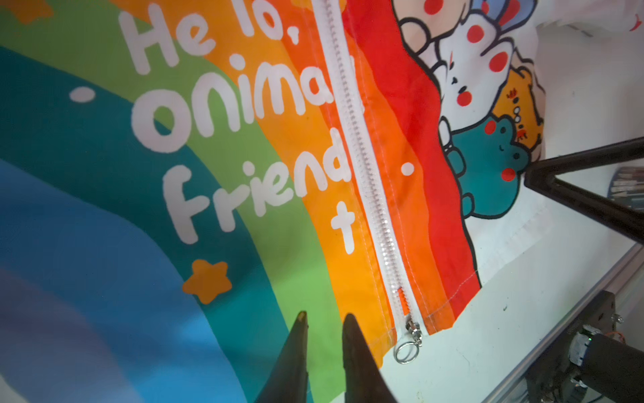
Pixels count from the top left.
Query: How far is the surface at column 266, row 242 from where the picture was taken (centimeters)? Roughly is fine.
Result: The surface at column 266, row 242 sits 13 centimeters from the camera.
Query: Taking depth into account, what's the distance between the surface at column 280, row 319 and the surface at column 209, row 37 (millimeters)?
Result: The surface at column 280, row 319 and the surface at column 209, row 37 sit about 145 millimeters from each other.
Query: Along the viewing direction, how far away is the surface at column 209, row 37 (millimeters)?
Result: Along the camera's viewing axis, the surface at column 209, row 37 is 105 millimeters out.
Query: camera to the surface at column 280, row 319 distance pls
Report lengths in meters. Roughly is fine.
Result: Relative to the camera, the surface at column 280, row 319 sits at a depth of 0.14 meters.
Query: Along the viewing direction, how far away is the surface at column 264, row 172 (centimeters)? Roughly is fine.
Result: The distance between the lens and the surface at column 264, row 172 is 12 centimeters.
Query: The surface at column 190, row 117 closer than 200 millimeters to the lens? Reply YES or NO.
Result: YES.
